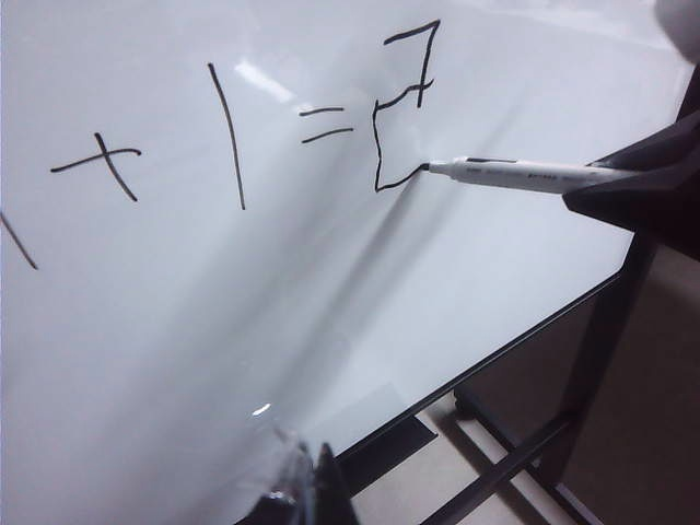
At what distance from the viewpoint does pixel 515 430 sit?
1066mm

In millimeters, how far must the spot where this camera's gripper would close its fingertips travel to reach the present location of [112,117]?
163

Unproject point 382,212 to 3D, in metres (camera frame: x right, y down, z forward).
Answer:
(0.014, -0.032, 0.309)

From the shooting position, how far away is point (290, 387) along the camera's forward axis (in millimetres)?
352

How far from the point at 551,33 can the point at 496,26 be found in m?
0.051

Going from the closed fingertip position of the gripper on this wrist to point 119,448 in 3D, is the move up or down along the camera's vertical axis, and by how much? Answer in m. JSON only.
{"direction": "down", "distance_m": 0.070}

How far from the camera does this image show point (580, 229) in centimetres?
47.2

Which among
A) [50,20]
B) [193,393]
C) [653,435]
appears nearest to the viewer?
[50,20]

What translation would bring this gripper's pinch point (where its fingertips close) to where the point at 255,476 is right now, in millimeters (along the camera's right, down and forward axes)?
(-71, 126, 290)

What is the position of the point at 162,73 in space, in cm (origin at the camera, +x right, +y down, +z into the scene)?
(-7.8, -7.5, 19.7)

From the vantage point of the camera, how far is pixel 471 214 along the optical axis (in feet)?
1.191

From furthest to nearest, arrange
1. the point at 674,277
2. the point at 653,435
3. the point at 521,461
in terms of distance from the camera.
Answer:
1. the point at 674,277
2. the point at 653,435
3. the point at 521,461

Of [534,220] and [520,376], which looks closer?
[534,220]

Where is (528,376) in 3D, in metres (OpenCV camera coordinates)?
(0.431, 0.287, 1.266)

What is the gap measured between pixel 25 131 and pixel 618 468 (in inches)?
49.06

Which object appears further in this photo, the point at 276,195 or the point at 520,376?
the point at 520,376

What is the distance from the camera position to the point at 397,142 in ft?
0.934

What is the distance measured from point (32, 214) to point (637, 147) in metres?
0.268

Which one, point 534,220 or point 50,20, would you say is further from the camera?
point 534,220

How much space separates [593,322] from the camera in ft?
2.257

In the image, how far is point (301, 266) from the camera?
0.964 feet

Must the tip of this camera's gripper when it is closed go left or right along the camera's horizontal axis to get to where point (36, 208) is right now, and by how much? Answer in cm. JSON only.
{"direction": "left", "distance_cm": 11.8}

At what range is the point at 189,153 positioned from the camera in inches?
8.65

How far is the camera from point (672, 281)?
58.28 inches

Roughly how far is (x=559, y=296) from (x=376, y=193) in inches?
12.57

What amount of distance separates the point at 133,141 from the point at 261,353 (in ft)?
0.516

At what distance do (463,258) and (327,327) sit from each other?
0.404 ft
